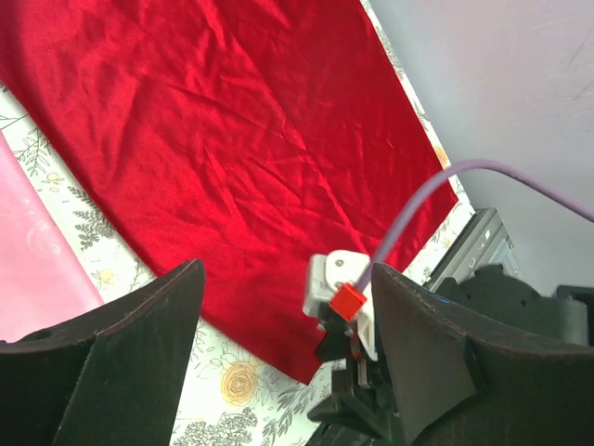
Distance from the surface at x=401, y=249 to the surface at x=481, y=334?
45.5 cm
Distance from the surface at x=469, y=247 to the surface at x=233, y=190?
43.4 cm
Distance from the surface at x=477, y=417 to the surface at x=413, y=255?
48.3 cm
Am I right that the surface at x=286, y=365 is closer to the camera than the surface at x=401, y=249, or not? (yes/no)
yes
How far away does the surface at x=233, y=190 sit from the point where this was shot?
38.4 cm
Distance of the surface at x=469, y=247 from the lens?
61.1 cm
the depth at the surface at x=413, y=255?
52.9 cm
